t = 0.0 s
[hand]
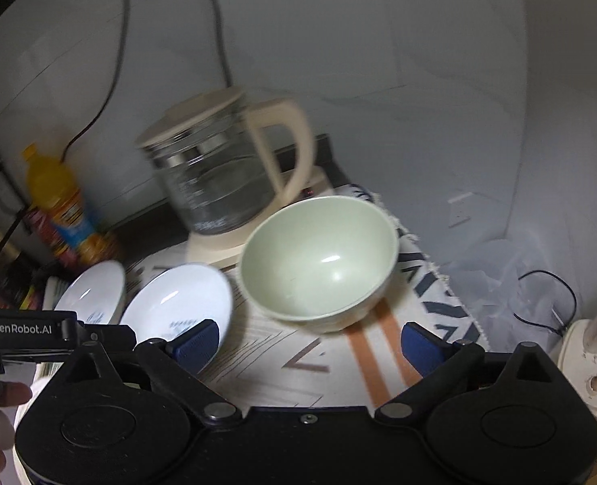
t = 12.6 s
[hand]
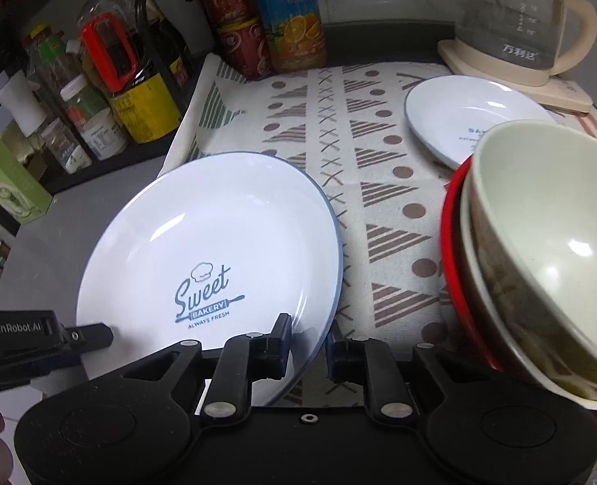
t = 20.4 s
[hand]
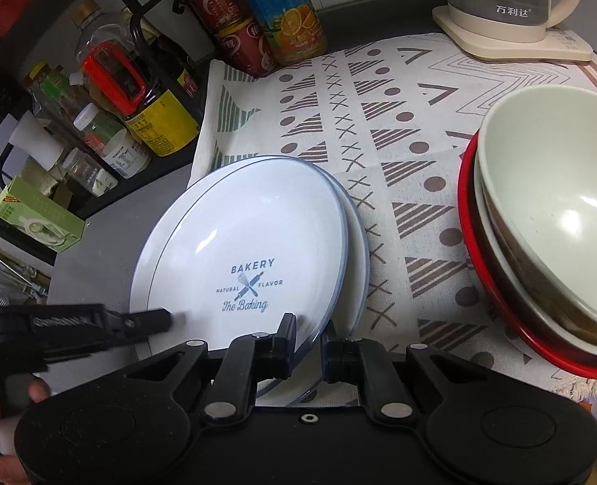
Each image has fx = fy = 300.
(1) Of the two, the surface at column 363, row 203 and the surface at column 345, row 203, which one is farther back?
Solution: The surface at column 363, row 203
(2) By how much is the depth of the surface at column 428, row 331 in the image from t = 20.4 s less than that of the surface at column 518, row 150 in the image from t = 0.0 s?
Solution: 44.9 centimeters
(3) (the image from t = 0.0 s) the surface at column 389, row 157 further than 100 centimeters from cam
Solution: No
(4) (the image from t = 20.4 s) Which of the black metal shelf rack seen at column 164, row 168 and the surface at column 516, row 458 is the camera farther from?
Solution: The black metal shelf rack seen at column 164, row 168
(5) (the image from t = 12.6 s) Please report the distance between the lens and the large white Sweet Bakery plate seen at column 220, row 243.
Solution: ~19.4 centimeters
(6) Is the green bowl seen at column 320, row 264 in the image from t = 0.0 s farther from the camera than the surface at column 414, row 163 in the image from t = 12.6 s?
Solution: Yes
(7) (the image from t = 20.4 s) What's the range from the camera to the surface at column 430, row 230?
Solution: ~20.3 centimeters
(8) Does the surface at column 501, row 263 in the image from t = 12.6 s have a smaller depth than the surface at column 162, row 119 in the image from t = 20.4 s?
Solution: Yes
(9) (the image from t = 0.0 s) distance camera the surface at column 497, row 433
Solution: ~4.0 centimeters
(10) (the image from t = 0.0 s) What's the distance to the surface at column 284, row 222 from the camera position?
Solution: ~32.1 centimeters
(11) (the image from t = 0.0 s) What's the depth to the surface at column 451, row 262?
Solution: ~79.5 centimeters
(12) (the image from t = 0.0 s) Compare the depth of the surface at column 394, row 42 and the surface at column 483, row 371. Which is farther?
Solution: The surface at column 394, row 42
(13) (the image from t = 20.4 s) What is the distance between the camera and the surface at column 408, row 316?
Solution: ~18.4 centimeters
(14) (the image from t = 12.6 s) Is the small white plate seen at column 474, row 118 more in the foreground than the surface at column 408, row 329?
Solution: No
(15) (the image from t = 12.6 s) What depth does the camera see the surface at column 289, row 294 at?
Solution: ~16.2 centimeters
